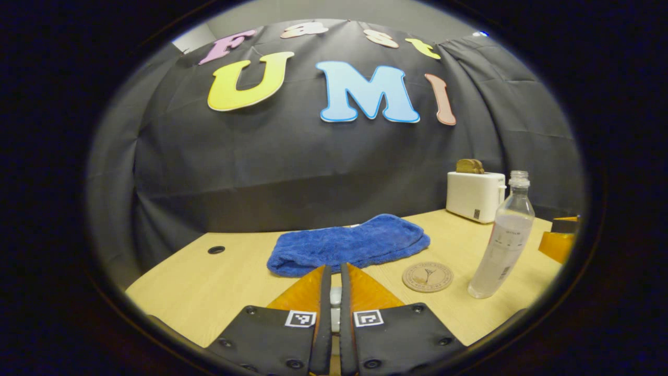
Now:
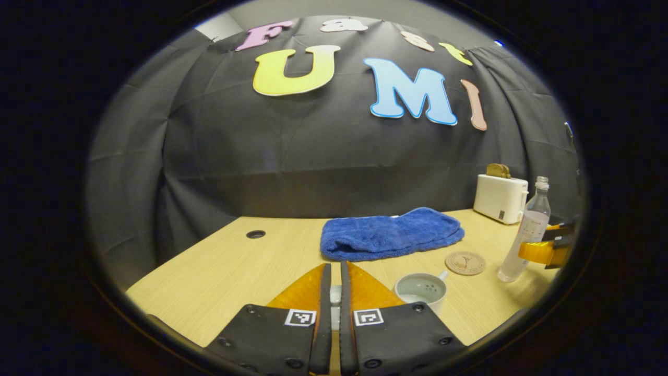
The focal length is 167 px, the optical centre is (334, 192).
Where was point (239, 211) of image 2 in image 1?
[204, 227]
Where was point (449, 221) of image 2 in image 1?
[411, 228]
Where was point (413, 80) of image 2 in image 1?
[369, 80]
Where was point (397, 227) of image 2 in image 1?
[350, 239]
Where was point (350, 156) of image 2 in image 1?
[302, 166]
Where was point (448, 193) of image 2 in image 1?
[415, 195]
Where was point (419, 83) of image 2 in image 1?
[376, 82]
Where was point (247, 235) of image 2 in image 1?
[209, 251]
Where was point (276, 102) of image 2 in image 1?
[228, 116]
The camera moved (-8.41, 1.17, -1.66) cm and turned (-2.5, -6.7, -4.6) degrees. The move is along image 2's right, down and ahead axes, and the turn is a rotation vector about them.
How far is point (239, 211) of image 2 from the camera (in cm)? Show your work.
Same point in image 1: (204, 227)
Lens distortion: too large to triangulate
Depth ≈ 56.7 cm
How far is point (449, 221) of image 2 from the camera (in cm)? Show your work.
Same point in image 1: (411, 228)
Lens distortion: too large to triangulate
Depth ≈ 35.0 cm
